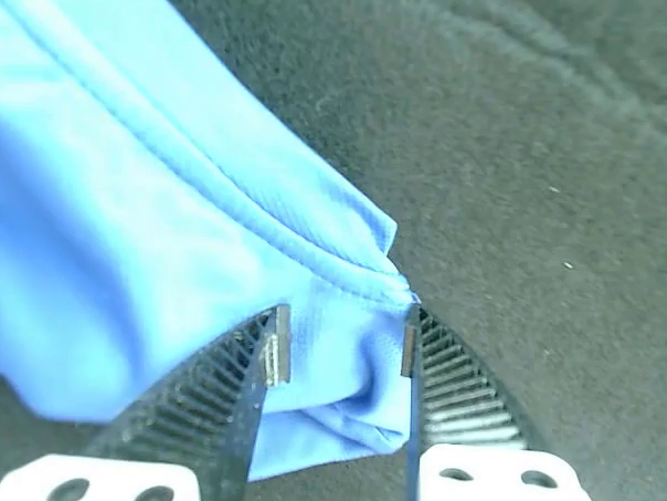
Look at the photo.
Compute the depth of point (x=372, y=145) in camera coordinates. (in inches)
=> 5.7 in
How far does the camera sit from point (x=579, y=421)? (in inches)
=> 6.8 in
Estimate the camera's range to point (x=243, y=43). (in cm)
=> 13.8 cm
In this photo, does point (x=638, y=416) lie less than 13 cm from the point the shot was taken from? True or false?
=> false
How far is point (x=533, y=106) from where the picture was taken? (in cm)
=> 13.8 cm
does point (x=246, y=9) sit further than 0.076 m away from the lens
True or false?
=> true
